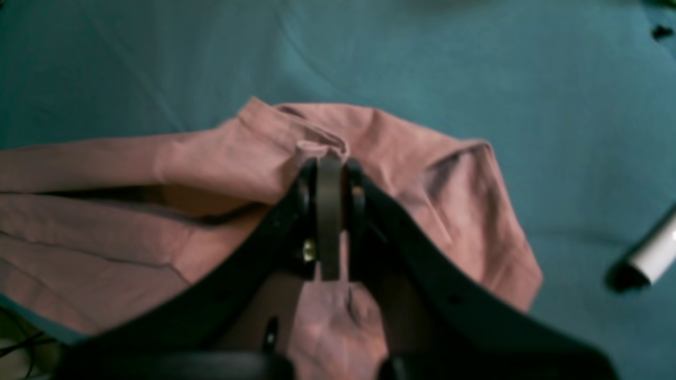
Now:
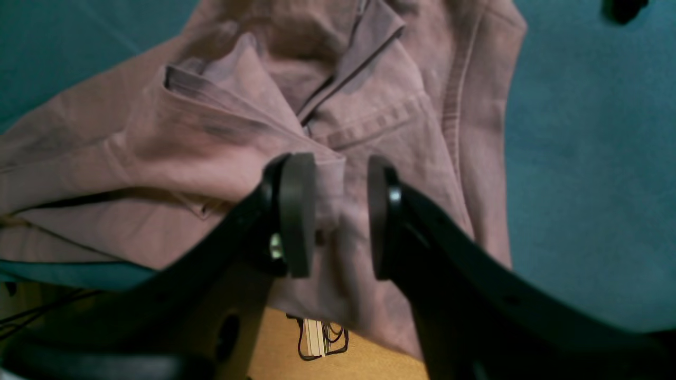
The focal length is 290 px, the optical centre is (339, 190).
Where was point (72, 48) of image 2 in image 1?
[139, 133]
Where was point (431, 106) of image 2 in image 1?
hidden
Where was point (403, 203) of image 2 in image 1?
on the gripper
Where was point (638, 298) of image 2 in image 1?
out of view
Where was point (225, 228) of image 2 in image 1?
on the gripper
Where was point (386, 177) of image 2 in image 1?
on the gripper
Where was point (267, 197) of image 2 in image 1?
on the gripper
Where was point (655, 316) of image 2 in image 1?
out of view
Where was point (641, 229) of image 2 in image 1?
out of view
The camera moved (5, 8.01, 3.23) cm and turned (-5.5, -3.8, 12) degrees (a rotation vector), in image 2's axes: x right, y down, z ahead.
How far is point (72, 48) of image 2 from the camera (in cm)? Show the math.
Same point in image 1: (139, 133)
Lens distortion: small
Corrected for the turn = (139, 133) rotated by (5.5, 3.8, -12) degrees = (153, 147)
Disparity in y = 147 - 48 = 99 px
Pixels from centre = 147 - 190 = -43 px
Depth = (focal length × move down - pixels from centre × move ahead) / disparity = (290 × 8.01 - (-43) × 3.23) / 99 = (2322.9 - (-138.89)) / 99 = 2461.79 / 99 = 24.9 cm
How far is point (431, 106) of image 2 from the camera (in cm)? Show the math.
Same point in image 1: hidden, so can't triangulate
Depth by eye ≈ 14.1 cm
